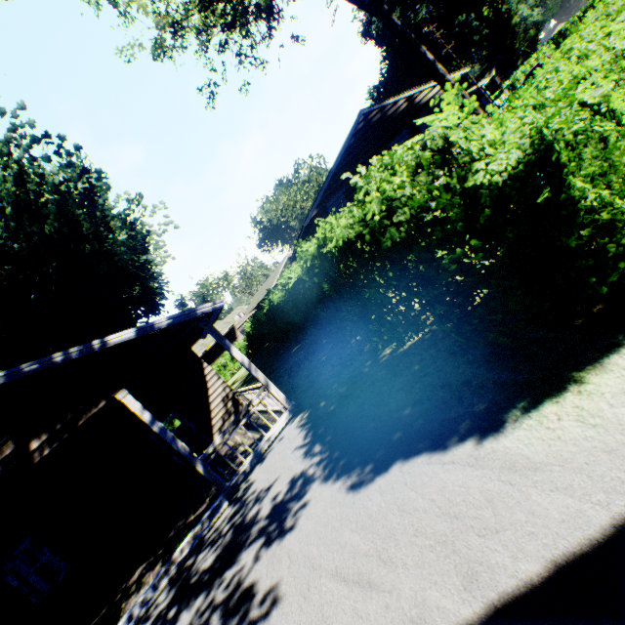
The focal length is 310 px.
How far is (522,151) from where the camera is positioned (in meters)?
2.96

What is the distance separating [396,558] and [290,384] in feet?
28.5

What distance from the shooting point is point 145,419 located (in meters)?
7.23

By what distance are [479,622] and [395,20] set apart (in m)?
19.2

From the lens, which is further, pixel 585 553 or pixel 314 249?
pixel 314 249

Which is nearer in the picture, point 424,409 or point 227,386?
point 424,409

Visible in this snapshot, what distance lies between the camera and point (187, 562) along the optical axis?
6508 millimetres

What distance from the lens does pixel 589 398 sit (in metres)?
2.86

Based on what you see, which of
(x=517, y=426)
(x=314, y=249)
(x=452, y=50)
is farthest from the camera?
(x=452, y=50)

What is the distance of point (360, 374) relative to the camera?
7.38 meters

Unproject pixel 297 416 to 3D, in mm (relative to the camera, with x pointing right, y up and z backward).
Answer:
(-408, -2803, -8422)

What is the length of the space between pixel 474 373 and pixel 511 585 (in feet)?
8.25

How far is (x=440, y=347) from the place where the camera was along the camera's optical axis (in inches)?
220

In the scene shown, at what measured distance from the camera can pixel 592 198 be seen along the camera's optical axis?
10.1 feet

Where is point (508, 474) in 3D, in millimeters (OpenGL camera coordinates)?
(1804, -1489, -2879)

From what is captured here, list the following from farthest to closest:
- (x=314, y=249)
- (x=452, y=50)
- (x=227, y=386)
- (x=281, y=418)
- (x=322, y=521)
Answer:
(x=452, y=50)
(x=227, y=386)
(x=281, y=418)
(x=314, y=249)
(x=322, y=521)

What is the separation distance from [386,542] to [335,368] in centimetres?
593

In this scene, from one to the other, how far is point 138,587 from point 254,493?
12.2 ft

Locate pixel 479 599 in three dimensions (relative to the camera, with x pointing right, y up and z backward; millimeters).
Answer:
(1238, -2119, -2311)

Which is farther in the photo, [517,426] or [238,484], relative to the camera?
[238,484]

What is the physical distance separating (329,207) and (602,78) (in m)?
13.7

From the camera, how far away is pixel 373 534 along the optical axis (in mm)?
3492

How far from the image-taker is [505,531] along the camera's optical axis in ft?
8.30
